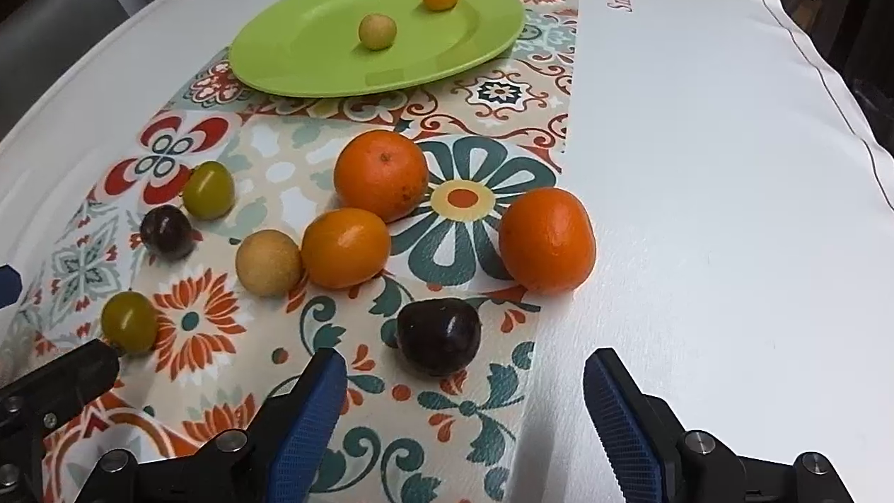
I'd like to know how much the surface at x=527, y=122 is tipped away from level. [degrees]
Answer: 0
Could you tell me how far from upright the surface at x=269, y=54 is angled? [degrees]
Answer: 70
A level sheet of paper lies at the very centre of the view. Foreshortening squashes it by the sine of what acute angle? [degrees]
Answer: 55
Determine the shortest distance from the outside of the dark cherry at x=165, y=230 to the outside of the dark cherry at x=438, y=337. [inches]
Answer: 4
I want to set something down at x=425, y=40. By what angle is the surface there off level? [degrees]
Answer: 2
